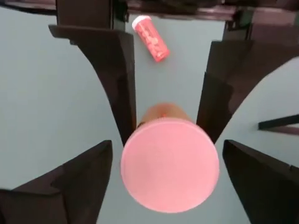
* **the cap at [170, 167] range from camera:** 0.087 m.
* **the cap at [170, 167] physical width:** 0.045 m.
